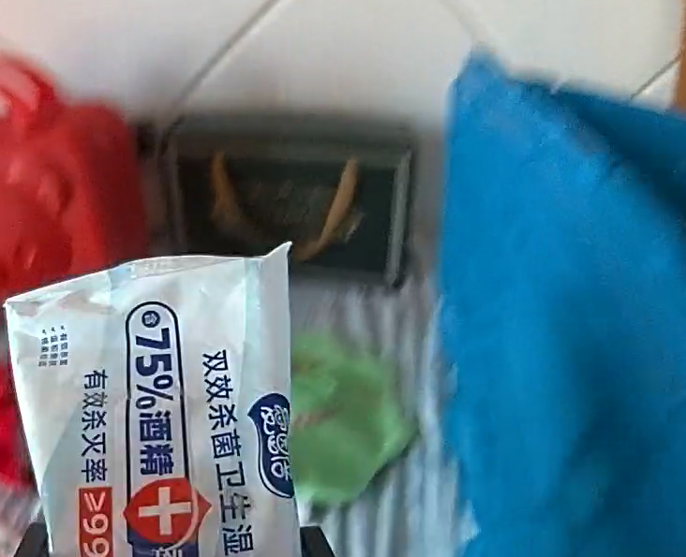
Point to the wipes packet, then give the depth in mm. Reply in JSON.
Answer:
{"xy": [164, 480], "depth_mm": 99}

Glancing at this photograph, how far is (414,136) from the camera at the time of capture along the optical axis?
64.2 centimetres

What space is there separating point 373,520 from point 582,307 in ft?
0.88

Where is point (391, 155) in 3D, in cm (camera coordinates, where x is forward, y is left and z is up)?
(60.1, -5.5, 12.8)

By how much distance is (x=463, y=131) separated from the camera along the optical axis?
413mm

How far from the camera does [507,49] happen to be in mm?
714

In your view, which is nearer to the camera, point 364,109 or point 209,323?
point 209,323

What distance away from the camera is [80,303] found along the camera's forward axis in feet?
0.40

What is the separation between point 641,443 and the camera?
153mm

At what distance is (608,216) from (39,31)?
2.237 feet

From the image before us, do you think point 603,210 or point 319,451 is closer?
point 603,210

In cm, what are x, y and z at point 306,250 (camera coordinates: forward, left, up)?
(65.6, 4.0, 3.2)

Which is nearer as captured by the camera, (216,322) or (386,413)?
(216,322)

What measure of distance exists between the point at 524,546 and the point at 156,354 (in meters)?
0.18

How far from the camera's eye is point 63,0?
23.65 inches

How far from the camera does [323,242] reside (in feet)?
2.13

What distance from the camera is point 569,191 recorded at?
237mm

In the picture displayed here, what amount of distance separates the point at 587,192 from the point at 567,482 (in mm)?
113
